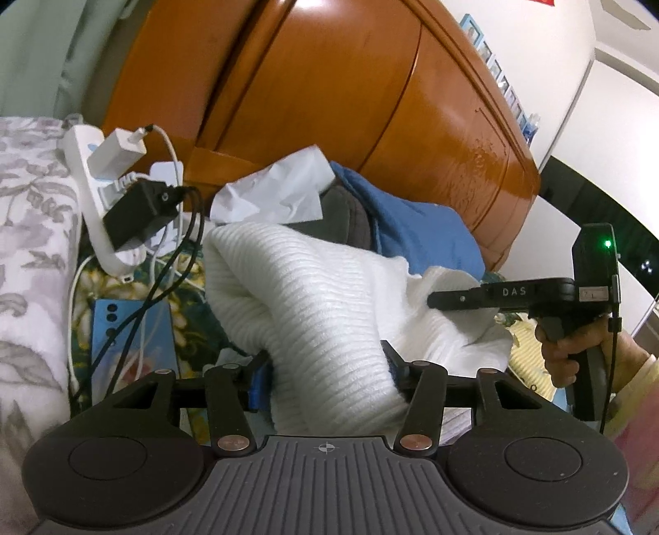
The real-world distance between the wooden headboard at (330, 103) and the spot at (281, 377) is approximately 42.1 centimeters.
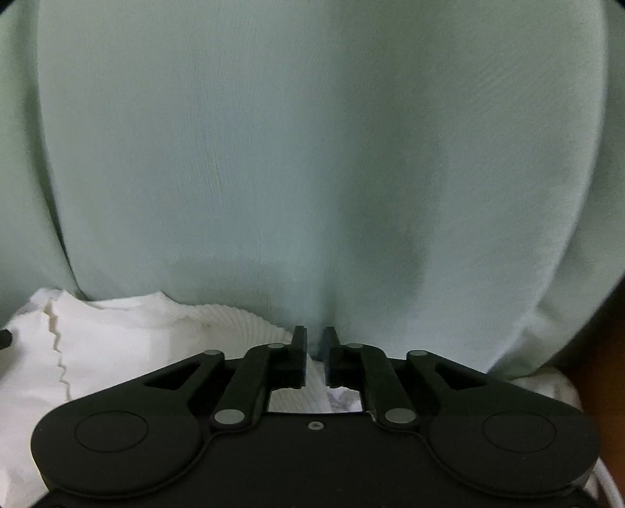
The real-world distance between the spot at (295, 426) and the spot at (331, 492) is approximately 1.9 centimeters.
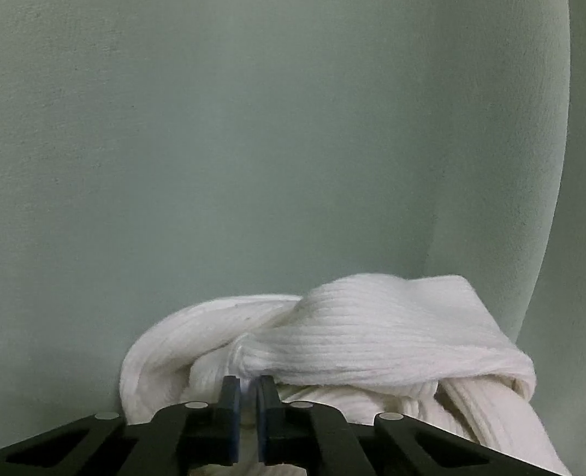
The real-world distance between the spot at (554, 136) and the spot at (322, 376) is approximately 19.4 centimeters.
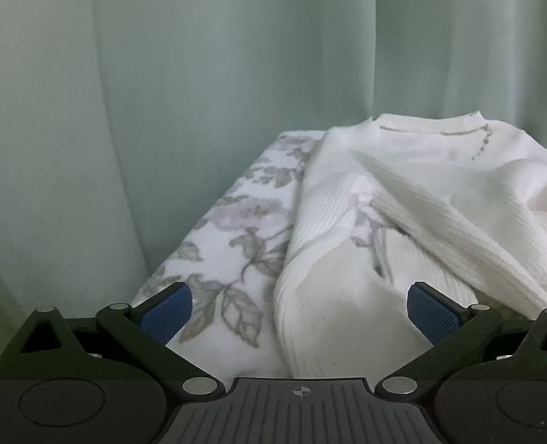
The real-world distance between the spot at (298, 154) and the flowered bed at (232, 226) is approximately 16.6 centimeters.
